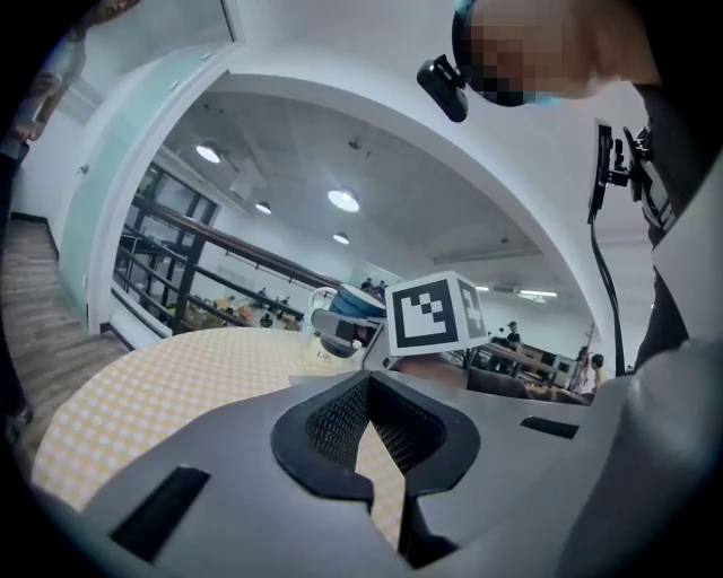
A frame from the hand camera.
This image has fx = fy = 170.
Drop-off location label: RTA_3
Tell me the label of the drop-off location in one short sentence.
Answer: The drop-off location is labelled RTA_3.
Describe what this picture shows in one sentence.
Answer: A fisheye view from a gripper shows a round table with a checkered cloth, some cups and a cube with a black-and-white marker, with a person leaning in at the right and a railing overlooking a large room behind.
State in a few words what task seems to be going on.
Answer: Handling cups with grippers
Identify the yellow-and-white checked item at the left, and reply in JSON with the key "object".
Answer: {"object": "tablecloth"}
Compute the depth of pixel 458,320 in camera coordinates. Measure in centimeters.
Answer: 11.5
